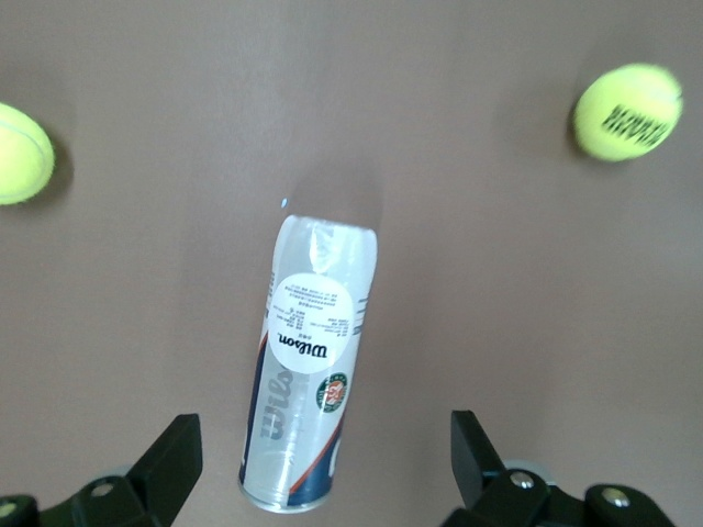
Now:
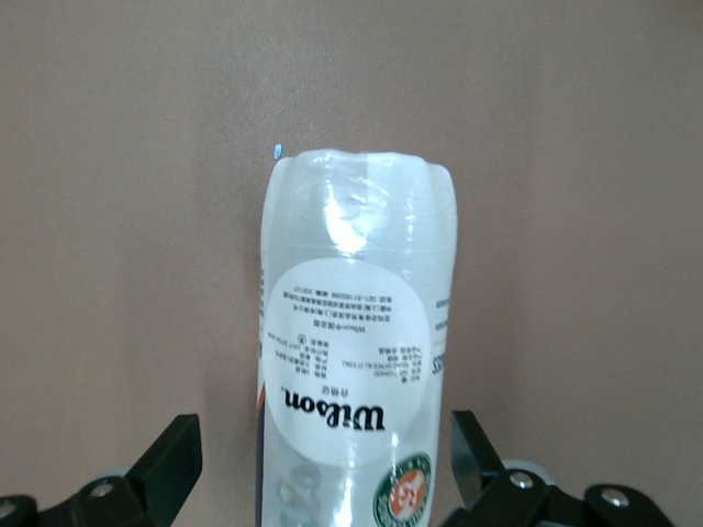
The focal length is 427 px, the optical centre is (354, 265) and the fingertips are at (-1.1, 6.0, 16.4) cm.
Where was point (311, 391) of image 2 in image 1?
[293, 335]
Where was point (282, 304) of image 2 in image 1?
[283, 292]
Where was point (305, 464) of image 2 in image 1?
[285, 371]
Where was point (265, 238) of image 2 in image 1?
[277, 257]
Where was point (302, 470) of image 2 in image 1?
[283, 374]
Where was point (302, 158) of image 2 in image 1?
[303, 222]
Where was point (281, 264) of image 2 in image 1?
[285, 272]
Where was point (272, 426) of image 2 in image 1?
[270, 352]
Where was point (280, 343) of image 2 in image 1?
[280, 311]
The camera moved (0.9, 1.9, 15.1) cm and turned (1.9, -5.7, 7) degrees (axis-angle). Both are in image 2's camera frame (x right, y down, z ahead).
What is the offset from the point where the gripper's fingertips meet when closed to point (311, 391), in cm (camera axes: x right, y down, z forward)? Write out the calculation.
Match in image 1: (293, 335)
Lens distortion: small
With the camera's turn undone = (293, 335) rotated by (-1.9, 5.7, -7) degrees = (345, 353)
Disparity in y = 353 - 391 = -38 px
Pixels from centre = 353 - 265 = 88 px
Depth = (focal length × move down - pixels from centre × move ahead) / disparity = (427 × 1.9 - 88 × 15.1) / (-38) = (811.3 - 1328.8) / (-38) = -517.5 / (-38) = 13.6 cm
Right of the camera = (x - centre x) × depth / focal length = (311 - 354) × 13.6 / 427 = -1.4 cm
Down from the camera = (y - centre y) × depth / focal length = (391 - 265) × 13.6 / 427 = 4.0 cm
From the fingertips = (right, down, depth) - fingertips = (-1.4, 4.0, 13.6) - (-1.1, 6.0, 16.4) = (-0.3, -2.0, -2.8) cm
Would closing now pinch that exact spot? no
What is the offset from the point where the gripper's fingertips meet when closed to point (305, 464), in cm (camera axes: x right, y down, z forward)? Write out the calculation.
Match in image 1: (285, 371)
Lens distortion: small
With the camera's turn undone = (285, 371) rotated by (-1.9, 5.7, -7) degrees = (342, 390)
Disparity in y = 390 - 464 = -74 px
Pixels from centre = 390 - 265 = 125 px
Depth = (focal length × move down - pixels from centre × move ahead) / disparity = (427 × 1.9 - 125 × 15.1) / (-74) = (811.3 - 1887.5) / (-74) = -1076.2 / (-74) = 14.5 cm
Right of the camera = (x - centre x) × depth / focal length = (305 - 354) × 14.5 / 427 = -1.7 cm
Down from the camera = (y - centre y) × depth / focal length = (464 - 265) × 14.5 / 427 = 6.8 cm
From the fingertips = (right, down, depth) - fingertips = (-1.7, 6.8, 14.5) - (-1.1, 6.0, 16.4) = (-0.6, 0.8, -1.9) cm
Would closing now pinch that exact spot? yes
